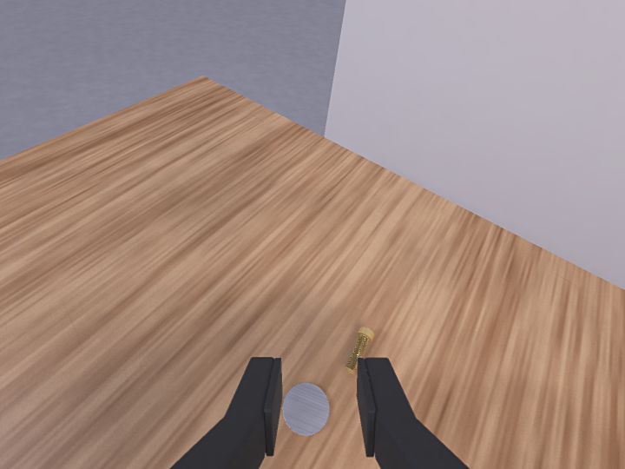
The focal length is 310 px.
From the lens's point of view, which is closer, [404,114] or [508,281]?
[508,281]

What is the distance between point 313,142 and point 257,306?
181 mm

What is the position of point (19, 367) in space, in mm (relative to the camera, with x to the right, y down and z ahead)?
(-152, 69, 161)

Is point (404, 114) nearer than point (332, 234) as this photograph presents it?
No

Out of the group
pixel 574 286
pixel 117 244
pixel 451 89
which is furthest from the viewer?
pixel 451 89

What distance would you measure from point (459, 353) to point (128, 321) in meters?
0.200

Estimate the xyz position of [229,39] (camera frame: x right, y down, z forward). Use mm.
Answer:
(-589, -1385, 2203)

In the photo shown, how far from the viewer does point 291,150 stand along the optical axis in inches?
11.65

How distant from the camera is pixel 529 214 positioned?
0.589 metres

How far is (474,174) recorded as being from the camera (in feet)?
1.978

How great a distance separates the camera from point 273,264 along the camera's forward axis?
216mm

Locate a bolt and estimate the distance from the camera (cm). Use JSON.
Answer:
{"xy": [359, 348], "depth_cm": 18.0}

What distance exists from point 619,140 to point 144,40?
2.510 m

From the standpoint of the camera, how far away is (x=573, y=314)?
0.218 m

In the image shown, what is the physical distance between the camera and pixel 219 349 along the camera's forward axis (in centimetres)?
17.7

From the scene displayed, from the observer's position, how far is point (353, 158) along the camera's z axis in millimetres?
299

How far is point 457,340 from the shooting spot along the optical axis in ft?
0.646

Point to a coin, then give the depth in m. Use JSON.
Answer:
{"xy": [305, 409], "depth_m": 0.162}

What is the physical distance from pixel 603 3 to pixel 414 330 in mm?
486
